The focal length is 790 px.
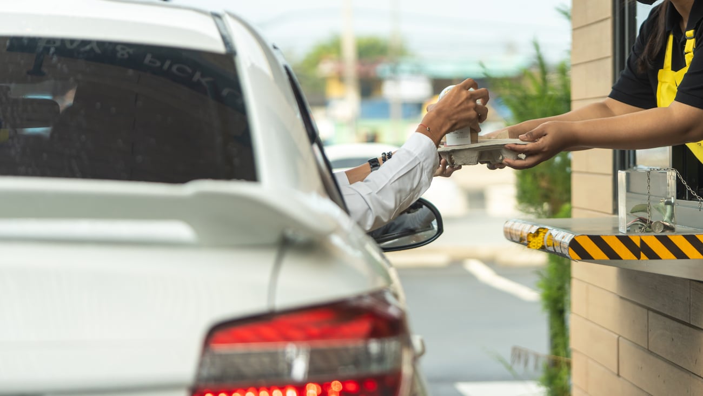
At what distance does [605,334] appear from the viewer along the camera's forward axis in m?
4.26

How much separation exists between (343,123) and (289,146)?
45.7m

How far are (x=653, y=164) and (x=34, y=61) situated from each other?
293 cm

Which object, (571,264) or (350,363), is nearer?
(350,363)

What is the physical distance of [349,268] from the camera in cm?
113

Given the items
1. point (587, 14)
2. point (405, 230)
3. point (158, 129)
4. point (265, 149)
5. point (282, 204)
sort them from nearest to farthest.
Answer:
1. point (282, 204)
2. point (265, 149)
3. point (158, 129)
4. point (405, 230)
5. point (587, 14)

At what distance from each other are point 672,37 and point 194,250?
7.58 feet

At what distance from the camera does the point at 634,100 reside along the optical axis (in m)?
3.18

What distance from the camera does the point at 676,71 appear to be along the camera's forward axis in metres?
2.81

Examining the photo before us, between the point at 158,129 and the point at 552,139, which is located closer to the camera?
the point at 158,129

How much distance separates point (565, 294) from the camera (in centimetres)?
609

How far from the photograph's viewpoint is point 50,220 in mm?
1070

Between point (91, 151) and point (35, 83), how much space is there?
37 centimetres

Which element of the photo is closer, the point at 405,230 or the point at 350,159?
the point at 405,230

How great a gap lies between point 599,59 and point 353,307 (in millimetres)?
3787

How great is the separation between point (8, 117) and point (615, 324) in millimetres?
3266

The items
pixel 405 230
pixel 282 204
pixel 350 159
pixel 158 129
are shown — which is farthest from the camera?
pixel 350 159

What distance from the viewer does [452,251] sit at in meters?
14.3

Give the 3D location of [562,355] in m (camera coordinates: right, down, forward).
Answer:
(1.61, 1.20, 6.05)

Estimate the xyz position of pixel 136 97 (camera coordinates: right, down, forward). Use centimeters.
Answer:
(-46, -22, 170)

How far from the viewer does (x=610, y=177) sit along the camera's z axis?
4301 mm

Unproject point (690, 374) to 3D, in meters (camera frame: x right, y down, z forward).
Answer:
(1.37, 0.71, 3.20)

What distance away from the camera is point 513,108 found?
6477 millimetres
